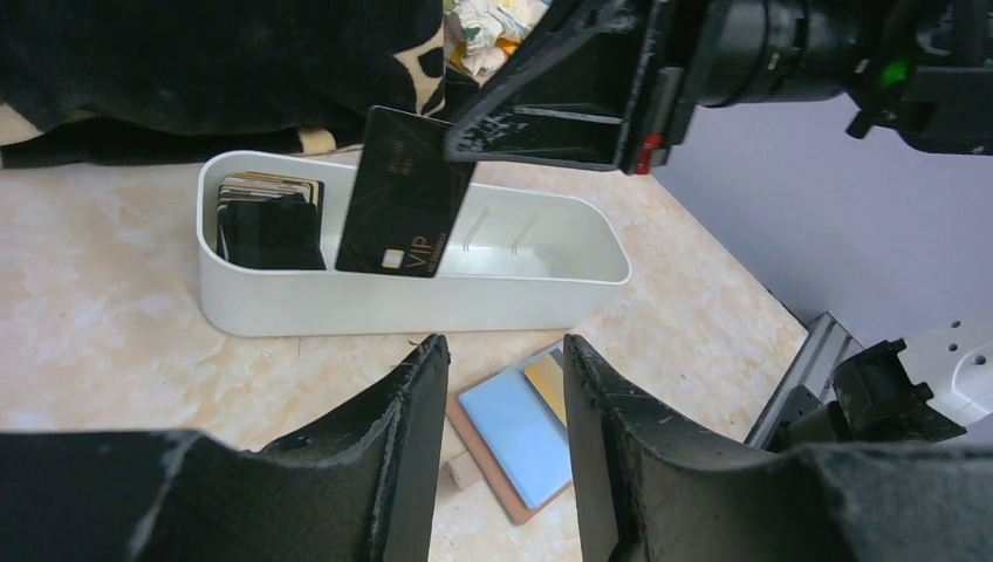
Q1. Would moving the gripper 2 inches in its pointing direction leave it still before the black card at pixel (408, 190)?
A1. yes

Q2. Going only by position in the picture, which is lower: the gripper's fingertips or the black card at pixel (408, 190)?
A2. the gripper's fingertips

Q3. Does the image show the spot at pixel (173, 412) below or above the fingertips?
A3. below

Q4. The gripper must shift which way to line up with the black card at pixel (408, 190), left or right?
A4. left

